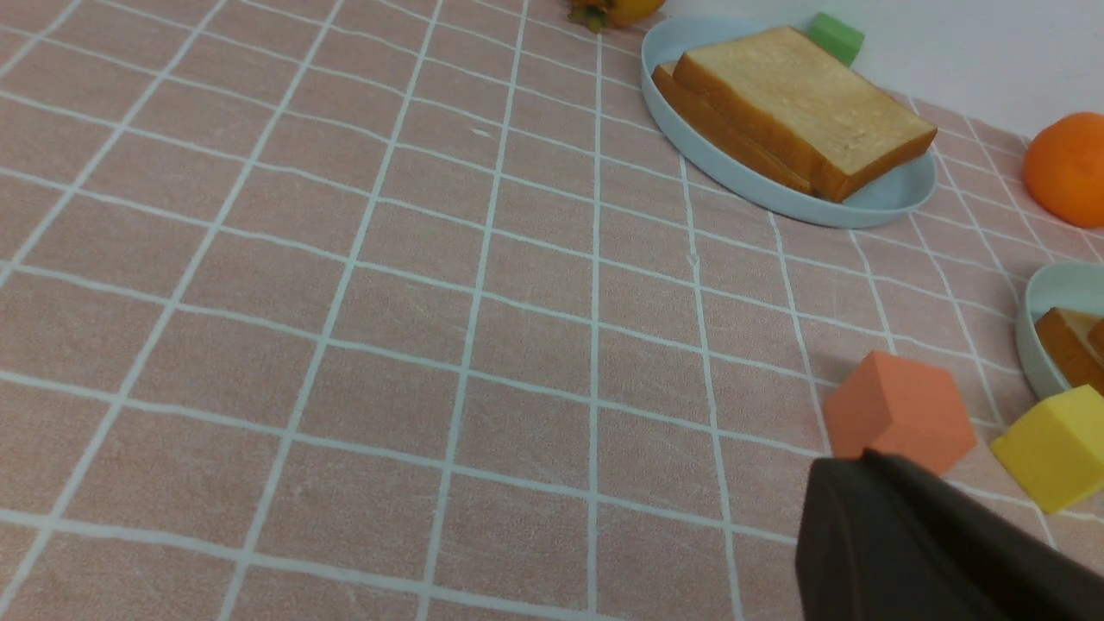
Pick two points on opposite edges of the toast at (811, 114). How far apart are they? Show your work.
Physical size ≈ 12.7 cm
Edges: (711, 44), (890, 169)
Apparent size = √((890 - 711)² + (169 - 44)²) = 218 px
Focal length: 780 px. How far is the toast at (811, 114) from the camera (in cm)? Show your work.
Distance from the camera = focal length × physical size / apparent size = 780 × 12.7 / 218 = 45.4 cm
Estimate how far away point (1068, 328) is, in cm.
39.2
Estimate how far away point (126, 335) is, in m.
0.251
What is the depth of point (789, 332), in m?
0.385
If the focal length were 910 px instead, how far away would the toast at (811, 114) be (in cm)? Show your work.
Distance from the camera = focal length × physical size / apparent size = 910 × 12.7 / 218 = 53.0 cm
